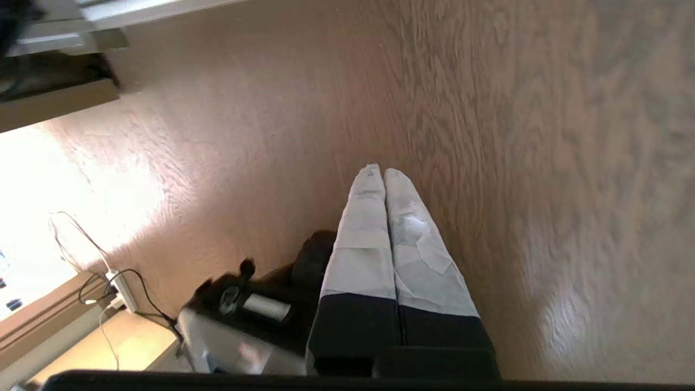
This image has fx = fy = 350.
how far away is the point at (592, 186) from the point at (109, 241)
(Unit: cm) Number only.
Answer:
133.8
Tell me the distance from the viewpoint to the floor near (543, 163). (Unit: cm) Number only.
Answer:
39.6
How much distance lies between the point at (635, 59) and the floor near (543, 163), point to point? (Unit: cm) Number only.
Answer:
12.6
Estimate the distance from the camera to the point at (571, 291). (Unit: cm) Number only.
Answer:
46.3
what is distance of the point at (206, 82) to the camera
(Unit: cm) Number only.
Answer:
57.9
